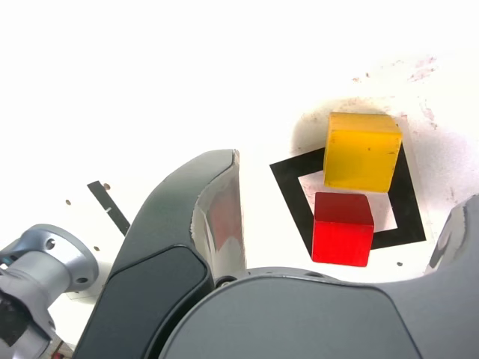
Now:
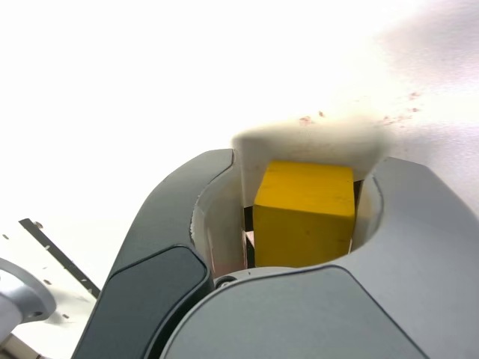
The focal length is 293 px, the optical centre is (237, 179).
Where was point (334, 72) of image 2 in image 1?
[379, 45]
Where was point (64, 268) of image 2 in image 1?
[120, 231]
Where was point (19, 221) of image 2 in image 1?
[88, 185]
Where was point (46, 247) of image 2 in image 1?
[107, 210]
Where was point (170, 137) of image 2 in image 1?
[249, 97]
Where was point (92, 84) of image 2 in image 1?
[193, 56]
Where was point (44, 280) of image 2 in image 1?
[94, 247]
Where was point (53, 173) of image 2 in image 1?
[136, 134]
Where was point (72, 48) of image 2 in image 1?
[183, 29]
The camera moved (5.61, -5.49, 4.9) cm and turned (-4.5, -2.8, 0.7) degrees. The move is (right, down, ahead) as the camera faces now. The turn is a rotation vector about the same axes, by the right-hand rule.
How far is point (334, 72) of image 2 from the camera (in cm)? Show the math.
Match in image 1: (379, 45)
Lens distortion: small
Corrected for the turn = (379, 45) rotated by (4.5, 2.8, -0.7) degrees = (402, 10)
Disparity in x = 402 - 334 = 68 px
Pixels from centre = 402 - 237 = 165 px
Depth = (focal length × move right - pixels from centre × move ahead) / disparity = (293 × 5.61 - 165 × 4.9) / 68 = (1643.73 - 808.5) / 68 = 835.23 / 68 = 12.3 cm
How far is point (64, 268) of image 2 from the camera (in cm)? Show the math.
Match in image 1: (120, 231)
Lens distortion: small
Corrected for the turn = (120, 231) rotated by (4.5, 2.8, -0.7) degrees = (138, 208)
Disparity in x = 138 - 64 = 74 px
Pixels from centre = 138 - 237 = -99 px
Depth = (focal length × move right - pixels from centre × move ahead) / disparity = (293 × 5.61 - (-99) × 4.9) / 74 = (1643.73 - (-485.1)) / 74 = 2128.83 / 74 = 28.8 cm
